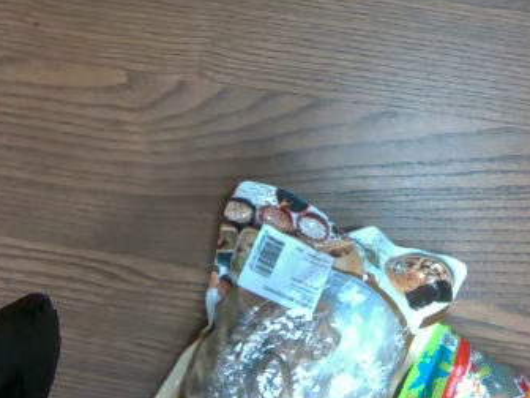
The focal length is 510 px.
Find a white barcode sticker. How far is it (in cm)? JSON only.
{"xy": [284, 274], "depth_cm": 30.5}
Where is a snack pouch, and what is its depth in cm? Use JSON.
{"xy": [330, 299], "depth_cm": 30.3}
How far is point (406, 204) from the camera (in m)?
0.345
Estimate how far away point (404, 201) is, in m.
0.346
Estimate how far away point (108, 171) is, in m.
0.345
